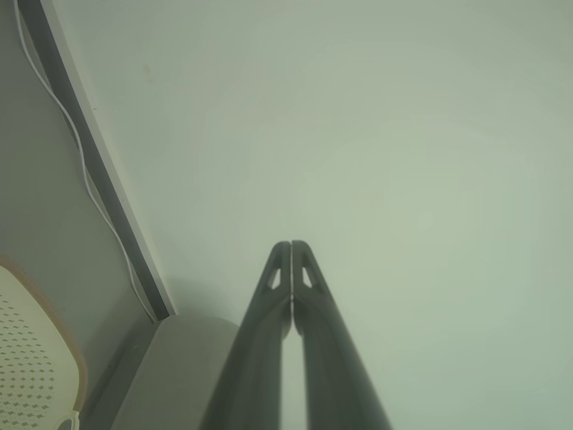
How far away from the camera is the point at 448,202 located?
26.88 inches

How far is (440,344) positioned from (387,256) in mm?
417

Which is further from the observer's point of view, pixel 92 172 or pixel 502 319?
pixel 502 319

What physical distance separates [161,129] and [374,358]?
0.953 metres

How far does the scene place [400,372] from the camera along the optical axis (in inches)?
39.41

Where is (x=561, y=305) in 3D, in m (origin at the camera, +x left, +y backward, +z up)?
(-0.811, -0.782, -0.265)

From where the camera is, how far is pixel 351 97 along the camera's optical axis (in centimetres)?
58.8

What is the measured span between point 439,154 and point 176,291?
81.0 centimetres

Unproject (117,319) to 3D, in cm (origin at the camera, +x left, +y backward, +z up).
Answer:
(44.4, -75.8, -27.4)

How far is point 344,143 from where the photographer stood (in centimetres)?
63.5

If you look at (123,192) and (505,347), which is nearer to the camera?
(123,192)

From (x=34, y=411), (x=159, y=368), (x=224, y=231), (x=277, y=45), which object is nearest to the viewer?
(x=34, y=411)

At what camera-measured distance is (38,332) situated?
0.406 metres

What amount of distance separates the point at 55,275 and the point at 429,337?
1020 millimetres

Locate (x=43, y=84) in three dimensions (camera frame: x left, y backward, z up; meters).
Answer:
(0.490, -0.587, 0.264)

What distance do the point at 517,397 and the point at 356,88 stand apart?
1290 millimetres

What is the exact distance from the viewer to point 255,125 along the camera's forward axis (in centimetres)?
62.9

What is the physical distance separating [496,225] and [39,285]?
1.020 m

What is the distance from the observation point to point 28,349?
420mm

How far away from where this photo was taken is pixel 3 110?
0.505m

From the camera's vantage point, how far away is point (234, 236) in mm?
775

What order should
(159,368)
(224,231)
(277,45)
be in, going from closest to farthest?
(277,45) → (159,368) → (224,231)

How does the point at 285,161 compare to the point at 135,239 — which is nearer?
the point at 285,161
